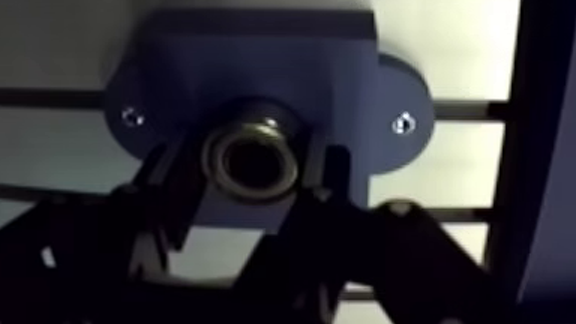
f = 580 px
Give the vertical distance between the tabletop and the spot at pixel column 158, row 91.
approximately 0.023m
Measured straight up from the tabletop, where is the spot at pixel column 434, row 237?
approximately 0.087m
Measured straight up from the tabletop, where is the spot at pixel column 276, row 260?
approximately 0.101m
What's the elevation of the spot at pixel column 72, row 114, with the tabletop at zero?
approximately 0.000m
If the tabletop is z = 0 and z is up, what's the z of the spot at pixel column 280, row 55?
approximately 0.023m
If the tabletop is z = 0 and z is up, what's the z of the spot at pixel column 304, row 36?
approximately 0.021m
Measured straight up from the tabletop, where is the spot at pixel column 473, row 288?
approximately 0.104m
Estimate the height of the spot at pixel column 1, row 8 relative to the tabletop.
approximately 0.000m
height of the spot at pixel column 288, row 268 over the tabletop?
approximately 0.103m
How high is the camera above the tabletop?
approximately 0.179m
